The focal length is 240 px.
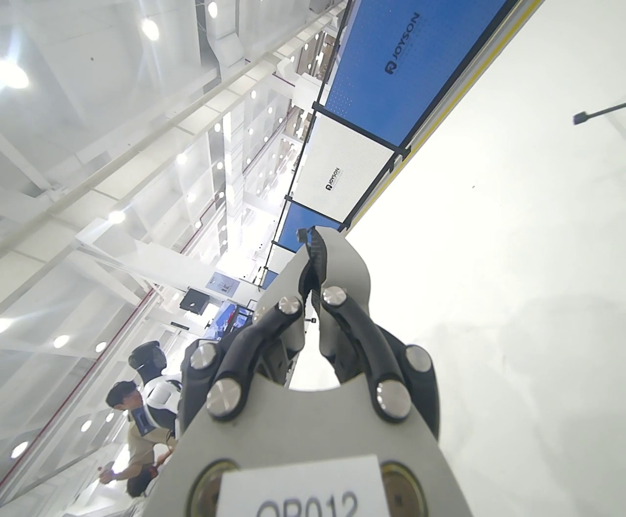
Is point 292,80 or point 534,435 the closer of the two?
point 534,435

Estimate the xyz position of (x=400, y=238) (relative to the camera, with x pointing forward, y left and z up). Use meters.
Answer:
(0.359, -0.137, 0.017)

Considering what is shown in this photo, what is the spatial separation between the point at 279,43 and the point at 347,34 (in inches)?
296.70

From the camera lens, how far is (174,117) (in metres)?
6.056

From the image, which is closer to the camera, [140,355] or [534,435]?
[534,435]

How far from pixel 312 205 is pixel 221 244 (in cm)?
517.0

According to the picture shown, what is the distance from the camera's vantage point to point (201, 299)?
5.479 meters

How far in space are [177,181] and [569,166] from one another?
8064 mm

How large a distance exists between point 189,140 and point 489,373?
757.0 cm

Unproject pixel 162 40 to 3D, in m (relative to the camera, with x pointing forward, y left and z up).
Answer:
(4.852, 3.465, 4.691)

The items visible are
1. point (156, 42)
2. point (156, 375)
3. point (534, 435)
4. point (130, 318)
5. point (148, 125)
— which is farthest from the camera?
point (130, 318)

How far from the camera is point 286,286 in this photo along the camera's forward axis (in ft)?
0.330

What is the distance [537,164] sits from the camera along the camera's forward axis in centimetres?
18.3

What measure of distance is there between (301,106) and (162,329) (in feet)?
28.451

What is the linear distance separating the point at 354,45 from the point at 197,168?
21.949ft

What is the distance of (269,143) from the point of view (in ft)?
25.477

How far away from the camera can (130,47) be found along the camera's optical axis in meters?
4.447

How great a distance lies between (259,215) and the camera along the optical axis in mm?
7501

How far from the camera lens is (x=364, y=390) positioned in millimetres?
64

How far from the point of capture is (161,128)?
587.4cm

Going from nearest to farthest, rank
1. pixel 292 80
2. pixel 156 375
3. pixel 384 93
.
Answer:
pixel 156 375 < pixel 384 93 < pixel 292 80

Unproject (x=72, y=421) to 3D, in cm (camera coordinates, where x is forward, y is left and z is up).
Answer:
(553.2, 632.5, -445.8)

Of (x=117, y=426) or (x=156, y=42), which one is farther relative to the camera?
(x=117, y=426)
